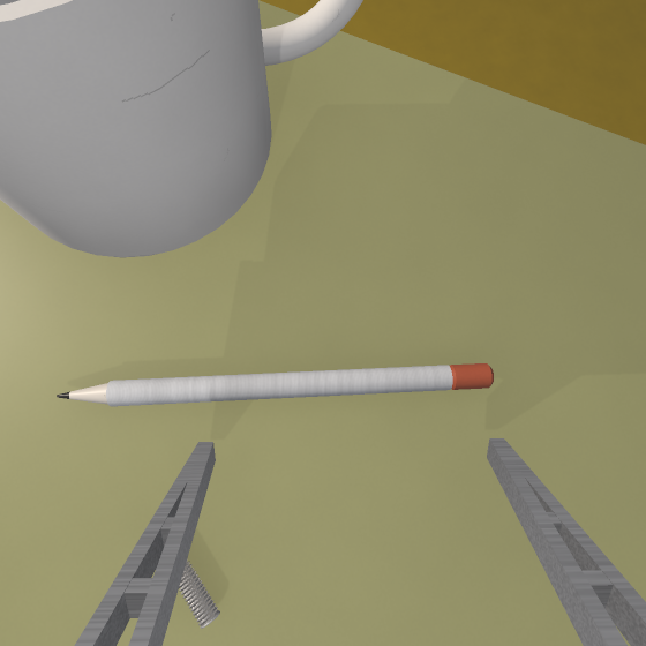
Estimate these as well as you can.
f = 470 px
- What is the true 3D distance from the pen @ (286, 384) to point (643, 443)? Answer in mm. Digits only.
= 108
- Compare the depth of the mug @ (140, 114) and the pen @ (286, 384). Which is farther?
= pen
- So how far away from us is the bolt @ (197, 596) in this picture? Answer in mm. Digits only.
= 121
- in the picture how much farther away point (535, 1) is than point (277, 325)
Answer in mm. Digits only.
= 1043
